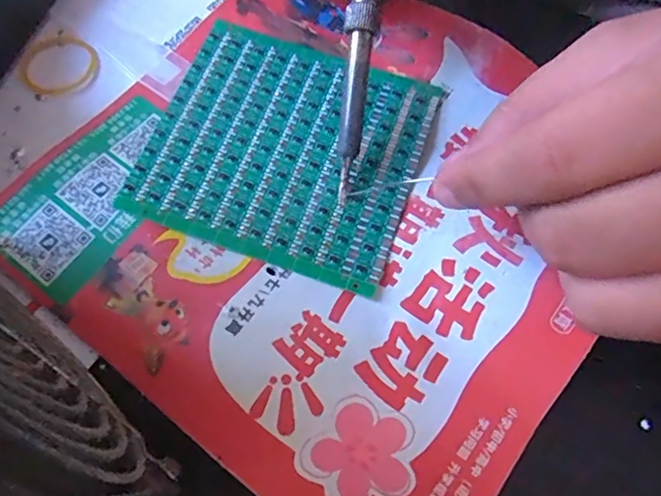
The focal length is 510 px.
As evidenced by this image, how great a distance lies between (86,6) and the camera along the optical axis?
0.235 metres

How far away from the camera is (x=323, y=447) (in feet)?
0.523

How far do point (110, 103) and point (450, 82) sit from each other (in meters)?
0.139

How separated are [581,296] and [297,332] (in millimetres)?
86

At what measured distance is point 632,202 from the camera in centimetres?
11.8

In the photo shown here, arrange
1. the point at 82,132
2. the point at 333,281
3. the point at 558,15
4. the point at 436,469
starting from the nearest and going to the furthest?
the point at 436,469
the point at 333,281
the point at 82,132
the point at 558,15

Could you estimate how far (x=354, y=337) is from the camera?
17.4 centimetres

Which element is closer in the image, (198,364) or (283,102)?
(198,364)

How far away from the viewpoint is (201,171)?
0.195m

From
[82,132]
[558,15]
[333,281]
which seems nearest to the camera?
[333,281]

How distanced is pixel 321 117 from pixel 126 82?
0.084m

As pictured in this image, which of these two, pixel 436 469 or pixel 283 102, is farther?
pixel 283 102

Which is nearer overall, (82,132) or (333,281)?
(333,281)

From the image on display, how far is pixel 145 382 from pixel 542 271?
0.458 feet

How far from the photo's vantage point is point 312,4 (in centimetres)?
23.5

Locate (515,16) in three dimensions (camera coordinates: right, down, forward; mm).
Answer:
(97, -121, 279)

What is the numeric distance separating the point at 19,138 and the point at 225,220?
0.094 meters

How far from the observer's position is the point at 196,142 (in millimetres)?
199

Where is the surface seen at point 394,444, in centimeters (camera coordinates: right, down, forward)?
(2.0, 6.3, 16.3)

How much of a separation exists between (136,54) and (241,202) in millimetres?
89

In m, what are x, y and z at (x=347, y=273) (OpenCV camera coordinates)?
(0.006, 0.009, 0.182)

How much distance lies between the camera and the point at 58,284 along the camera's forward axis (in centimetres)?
17.8

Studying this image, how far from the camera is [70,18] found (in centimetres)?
23.1
